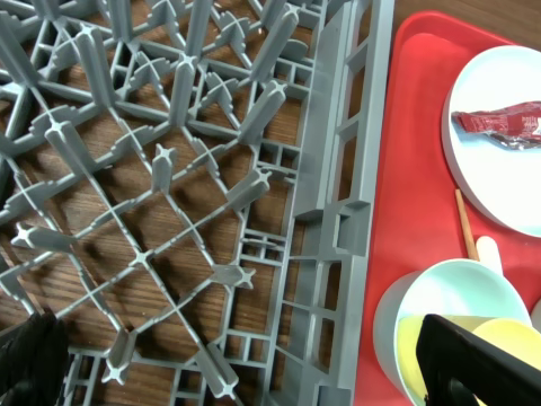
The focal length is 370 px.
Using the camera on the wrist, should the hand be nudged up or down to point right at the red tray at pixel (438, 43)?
Up.
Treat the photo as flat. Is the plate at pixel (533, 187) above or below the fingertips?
Above.
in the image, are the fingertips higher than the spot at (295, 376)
Yes.
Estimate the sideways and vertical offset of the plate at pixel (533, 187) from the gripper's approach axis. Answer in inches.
11.0 in right, then 2.6 in down.
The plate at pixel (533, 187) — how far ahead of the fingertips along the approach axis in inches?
9.8 in.
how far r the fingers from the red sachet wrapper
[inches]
14.6 in.
